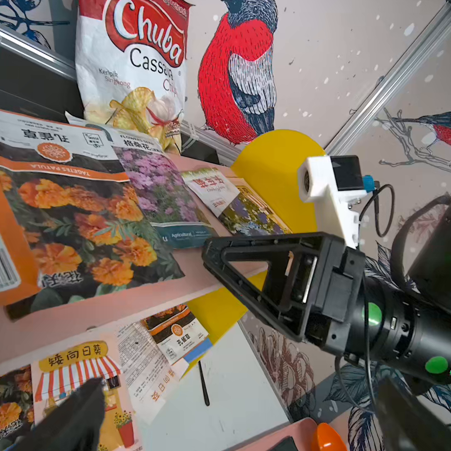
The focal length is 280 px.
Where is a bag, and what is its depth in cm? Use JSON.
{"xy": [133, 21], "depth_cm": 31.4}
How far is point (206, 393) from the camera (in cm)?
65.1
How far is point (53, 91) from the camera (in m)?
0.349
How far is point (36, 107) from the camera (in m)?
0.355
